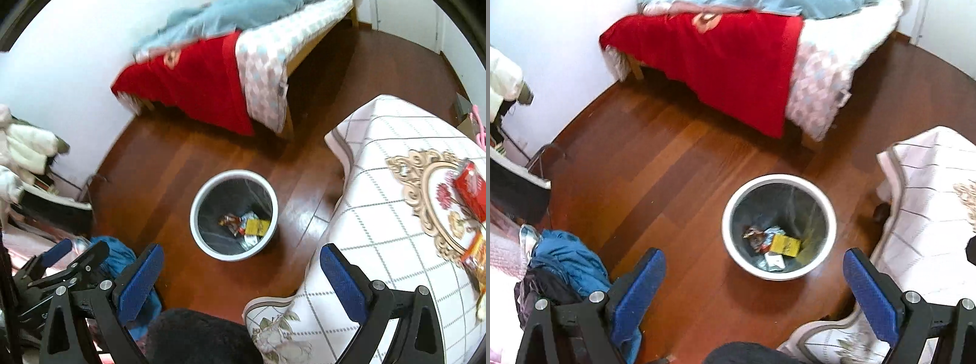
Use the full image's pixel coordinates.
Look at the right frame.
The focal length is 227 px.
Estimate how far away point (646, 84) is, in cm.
133.9
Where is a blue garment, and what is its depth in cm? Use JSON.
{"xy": [567, 258], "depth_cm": 51.7}
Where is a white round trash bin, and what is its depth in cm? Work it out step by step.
Location: (821, 207)
Edge pixels: (722, 221), (836, 233)
Span in pixels = √((836 − 722)² + (233 − 221)²) = 115 px
Physical span ≈ 25.0 cm
Distance from the camera = focal length × physical span / span in pixels = 227 × 25.0 / 115 = 49.3 cm
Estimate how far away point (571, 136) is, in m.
1.156
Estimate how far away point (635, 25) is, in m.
0.909
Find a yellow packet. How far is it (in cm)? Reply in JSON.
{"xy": [785, 245], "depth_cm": 65.7}
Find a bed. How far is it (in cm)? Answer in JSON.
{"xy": [751, 45], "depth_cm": 63.8}
